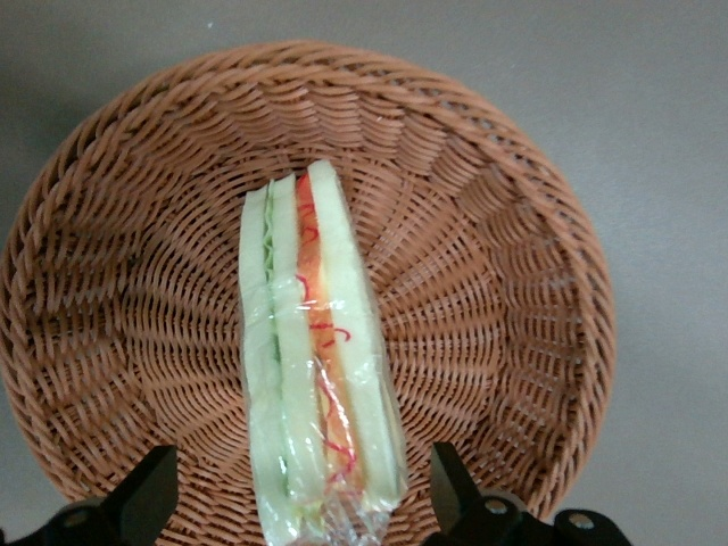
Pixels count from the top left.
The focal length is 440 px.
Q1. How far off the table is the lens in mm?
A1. 247 mm

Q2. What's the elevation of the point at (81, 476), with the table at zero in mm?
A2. 50 mm

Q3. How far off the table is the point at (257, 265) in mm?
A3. 68 mm

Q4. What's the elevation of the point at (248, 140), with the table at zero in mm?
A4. 23 mm

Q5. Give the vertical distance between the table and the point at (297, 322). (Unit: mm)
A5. 95 mm

